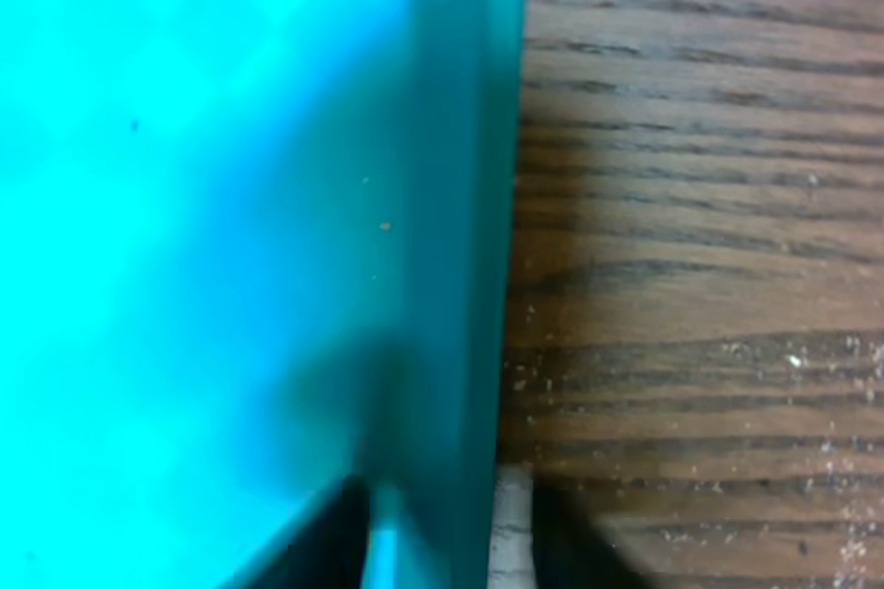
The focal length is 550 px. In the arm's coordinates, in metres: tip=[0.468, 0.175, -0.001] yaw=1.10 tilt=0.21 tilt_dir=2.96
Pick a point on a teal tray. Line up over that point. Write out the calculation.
Teal tray: at (162, 256)
Where the gripper would land: (445, 507)
Gap right in the image ≈ -0.046 m
Gap up in the image ≈ 0.043 m
Image right, in the arm's axes = (cos(yaw), sin(yaw)) = (cos(1.10), sin(1.10)) = (0.454, 0.891)
Image up, in the arm's axes = (-sin(yaw), cos(yaw)) = (-0.891, 0.454)
Move = gap right × image right + gap up × image up = -0.046 × (0.454, 0.891) + 0.043 × (-0.891, 0.454) = (-0.059, -0.021) m
Target = tip + move = (0.468, 0.175) + (-0.059, -0.021) = (0.409, 0.154) m
Distance to move = √((-0.059)² + (-0.021)²) = 0.063 m
Already lined up (within 0.02 m)? 0.063 ≥ 0.02, so no
